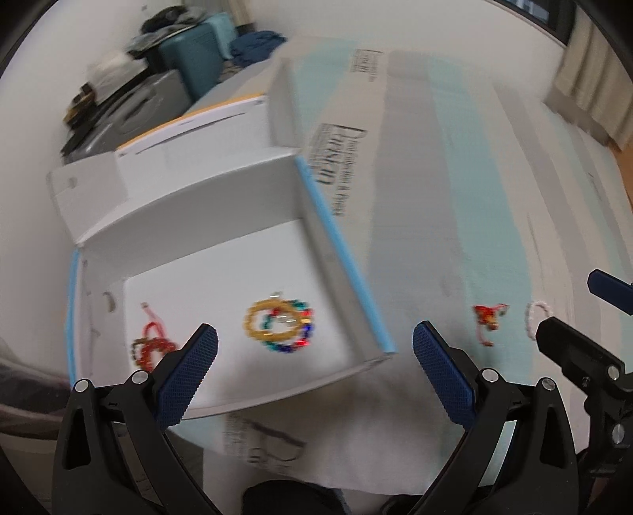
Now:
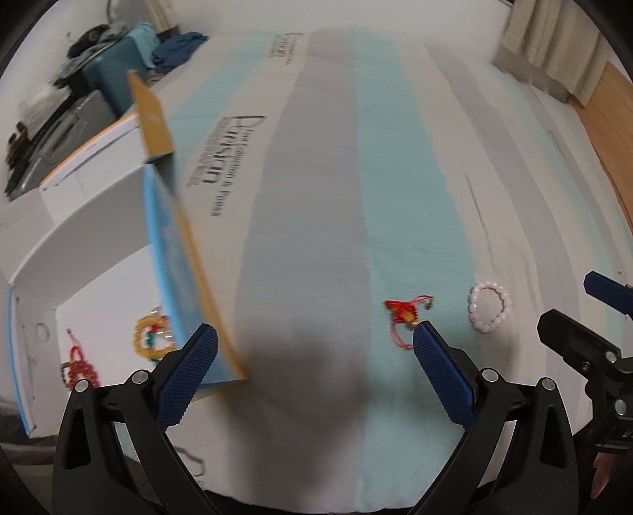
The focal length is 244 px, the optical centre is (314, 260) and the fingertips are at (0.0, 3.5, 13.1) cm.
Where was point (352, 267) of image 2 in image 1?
[451, 277]
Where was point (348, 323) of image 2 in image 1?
[449, 321]
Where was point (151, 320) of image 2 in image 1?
[272, 304]
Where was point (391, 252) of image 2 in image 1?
[477, 267]
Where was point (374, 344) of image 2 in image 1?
[466, 340]
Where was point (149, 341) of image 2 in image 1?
[266, 324]
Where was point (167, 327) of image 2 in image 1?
[292, 311]
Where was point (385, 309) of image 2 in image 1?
[473, 313]
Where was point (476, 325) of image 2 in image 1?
[530, 333]
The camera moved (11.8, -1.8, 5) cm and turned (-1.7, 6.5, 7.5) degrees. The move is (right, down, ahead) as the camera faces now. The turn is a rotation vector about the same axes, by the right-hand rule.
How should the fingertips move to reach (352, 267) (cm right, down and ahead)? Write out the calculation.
In image 1: (451, 277)
Lens distortion: too large to triangulate
Estimated depth ≈ 28.1 cm
Right of the camera = (x − centre x) × depth / focal length = (352 − 314) × 28.1 / 244 = 4.4 cm
Down from the camera = (y − centre y) × depth / focal length = (267 − 260) × 28.1 / 244 = 0.8 cm
Offset = (right, down, depth) − fingertips = (4.4, 0.8, 28.1) − (0.0, 3.5, 13.1) = (4.4, -2.7, 15.0) cm
Would closing now pinch that exact spot? no
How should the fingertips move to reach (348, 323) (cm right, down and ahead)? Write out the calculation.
In image 1: (449, 321)
Lens distortion: too large to triangulate
Estimated depth ≈ 25.5 cm
Right of the camera = (x − centre x) × depth / focal length = (348 − 314) × 25.5 / 244 = 3.6 cm
Down from the camera = (y − centre y) × depth / focal length = (323 − 260) × 25.5 / 244 = 6.6 cm
Offset = (right, down, depth) − fingertips = (3.6, 6.6, 25.5) − (0.0, 3.5, 13.1) = (3.6, 3.1, 12.4) cm
Would closing now pinch that exact spot? no
